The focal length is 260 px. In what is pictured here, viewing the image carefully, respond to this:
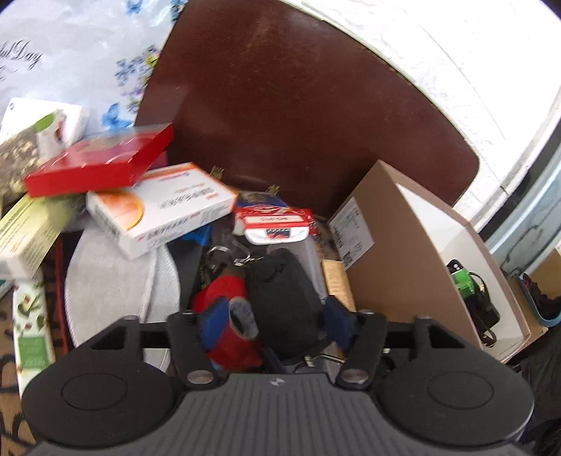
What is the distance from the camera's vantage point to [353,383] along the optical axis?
0.06 metres

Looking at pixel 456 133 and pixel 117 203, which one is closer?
pixel 117 203

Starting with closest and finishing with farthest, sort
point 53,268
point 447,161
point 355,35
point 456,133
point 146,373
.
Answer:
point 146,373
point 53,268
point 355,35
point 456,133
point 447,161

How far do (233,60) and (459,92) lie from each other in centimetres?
33.6

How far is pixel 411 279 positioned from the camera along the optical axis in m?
0.21

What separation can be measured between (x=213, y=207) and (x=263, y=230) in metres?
0.04

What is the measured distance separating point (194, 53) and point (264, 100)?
8.7cm

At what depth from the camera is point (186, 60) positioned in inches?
7.72

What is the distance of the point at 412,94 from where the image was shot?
0.808 feet

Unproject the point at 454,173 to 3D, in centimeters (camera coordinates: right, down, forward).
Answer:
(28.4, -10.2, 33.5)

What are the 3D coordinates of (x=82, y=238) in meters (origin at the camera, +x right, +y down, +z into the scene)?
(-0.148, 0.001, 0.159)

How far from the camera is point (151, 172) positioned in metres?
0.20

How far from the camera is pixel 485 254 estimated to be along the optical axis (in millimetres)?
364

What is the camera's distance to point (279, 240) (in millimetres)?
213

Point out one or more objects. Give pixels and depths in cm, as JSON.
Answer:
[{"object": "green-and-black gadget", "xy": [466, 284], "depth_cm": 30.7}, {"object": "black car key fob", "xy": [281, 302], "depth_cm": 16.4}, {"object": "open cardboard box", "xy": [403, 253], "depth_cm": 22.6}, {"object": "red flat box", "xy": [102, 161], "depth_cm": 13.3}, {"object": "orange-and-white medicine box", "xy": [161, 207], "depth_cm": 16.6}]

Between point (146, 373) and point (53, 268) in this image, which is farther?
point (53, 268)

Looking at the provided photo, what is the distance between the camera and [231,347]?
0.521 feet

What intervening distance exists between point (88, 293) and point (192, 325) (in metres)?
0.10
